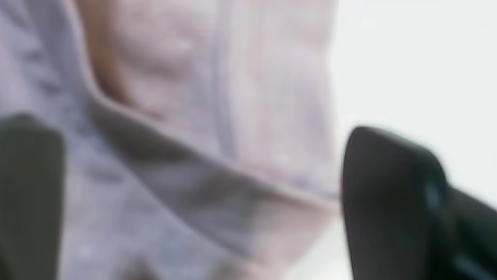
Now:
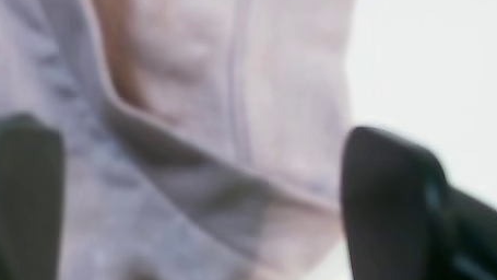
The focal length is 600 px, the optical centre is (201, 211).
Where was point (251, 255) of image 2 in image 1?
[236, 249]
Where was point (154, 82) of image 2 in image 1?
[138, 78]
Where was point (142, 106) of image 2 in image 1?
[126, 102]
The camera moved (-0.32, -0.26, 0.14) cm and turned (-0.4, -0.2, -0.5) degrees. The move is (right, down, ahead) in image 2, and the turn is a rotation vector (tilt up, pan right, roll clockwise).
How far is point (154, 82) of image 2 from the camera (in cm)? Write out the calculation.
Match in image 1: (138, 78)
Lens distortion: small
Corrected for the turn = (138, 78) rotated by (0.4, 0.2, 0.5) degrees = (141, 73)
Parallax in x = 141 - 154 = -13 px
Pixels from centre = 141 - 201 = -60 px
Depth = (focal length * move right - pixels from centre * move ahead) / parallax = (600 * (-0.32) - (-60) * 0.14) / (-13) = (-192 - (-8.4)) / (-13) = -183.6 / (-13) = 14.1 cm
